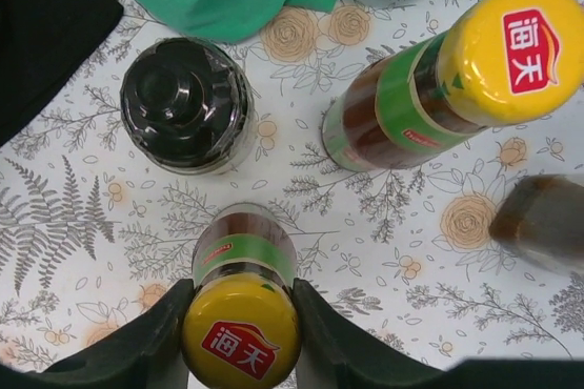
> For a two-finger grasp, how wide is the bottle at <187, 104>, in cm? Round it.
About 6 centimeters.
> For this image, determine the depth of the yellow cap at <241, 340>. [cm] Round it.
About 11 centimeters.
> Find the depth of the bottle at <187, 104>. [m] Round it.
About 0.16 meters.
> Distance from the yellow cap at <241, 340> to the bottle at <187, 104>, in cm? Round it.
About 9 centimeters.
